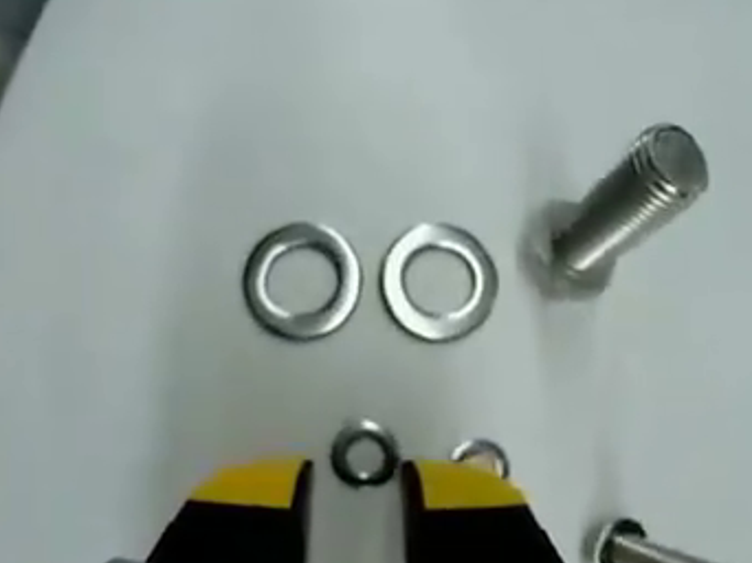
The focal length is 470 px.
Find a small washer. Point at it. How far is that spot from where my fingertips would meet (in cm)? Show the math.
Where the fingertips would meet: at (354, 471), depth ~ 12.5 cm
Small washer: at (366, 454), depth ~ 12.3 cm
Forward = object depth - fingertip depth = 12.3 - 12.5 = -0.2 cm
Right of the fingertips ~ 0.3 cm
Down from the fingertips ~ -0.7 cm
Distance = sqrt(forward**2 + right**2 + down**2) = sqrt((-0.2)**2 + 0.3**2 + (-0.7)**2) = 0.8 cm
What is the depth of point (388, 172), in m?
0.15
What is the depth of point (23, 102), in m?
0.17
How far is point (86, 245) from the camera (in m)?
0.14
